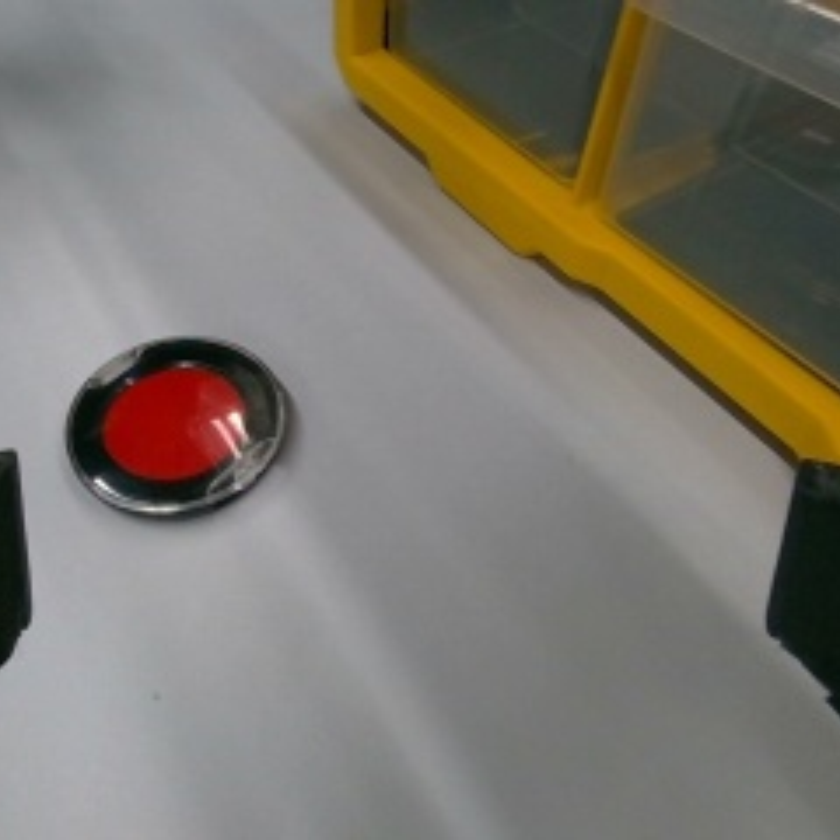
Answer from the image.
I'm curious how wide the red disc is. [millimetres] Answer: 40
